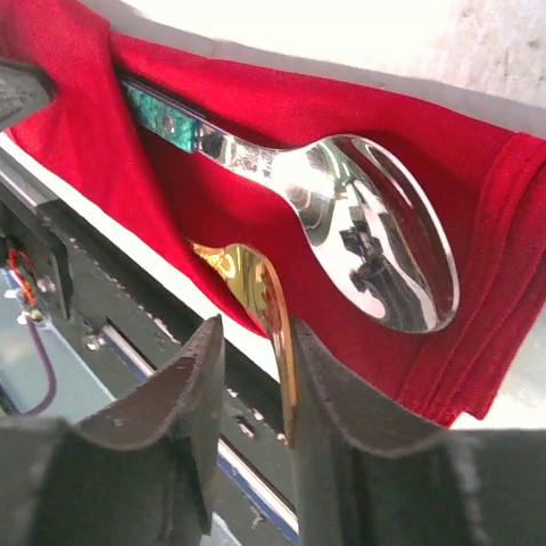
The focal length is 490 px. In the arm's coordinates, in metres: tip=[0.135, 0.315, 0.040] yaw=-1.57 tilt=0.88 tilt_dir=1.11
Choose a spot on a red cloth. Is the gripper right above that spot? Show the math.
Red cloth: at (509, 198)
Spot straight below the gripper: (270, 320)
Offset right in the image ≈ 0.054 m
Offset up in the image ≈ 0.052 m
Image right, in the arm's axes = (cos(yaw), sin(yaw)) = (cos(-1.57), sin(-1.57)) = (0.001, -1.000)
Image up, in the arm's axes = (-sin(yaw), cos(yaw)) = (1.000, 0.001)
Move = offset right · image right + offset up · image up = 0.054 · (0.001, -1.000) + 0.052 · (1.000, 0.001) = (0.052, -0.054) m
Goal = tip + move = (0.135, 0.315) + (0.052, -0.054) = (0.187, 0.261) m
Distance to move = √(0.052² + (-0.054)²) = 0.075 m
Lined up (within 0.02 m)? 0.075 ≥ 0.02, so no
